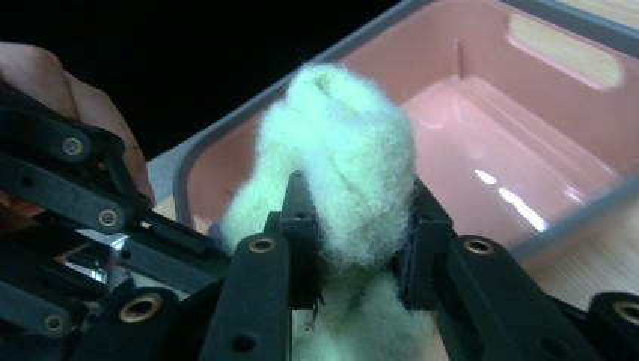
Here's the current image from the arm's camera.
Query: Report the point-to-point distance between the surface at (454, 17) and the surface at (443, 277). Answer in centimetres. A rough figure will do.
Result: I'd say 25 centimeters.
Query: Report the point-to-point distance between the surface at (582, 51) and the surface at (576, 211). Answer in centimetres. A rough figure will do.
Result: I'd say 11 centimeters.
Query: Report the point-to-point distance between the surface at (537, 121) and the surface at (359, 139). Answer in centimetres. A rough figure will do.
Result: I'd say 23 centimeters.
Query: Give the depth of the surface at (582, 51) relative to the camera. Answer in centimetres. A rough figure will do.
Result: About 18 centimeters.
Query: Along the optical axis, what's the offset from the surface at (413, 200) to the surface at (454, 17) in centimetres? A rough figure will do.
Result: by 17 centimeters
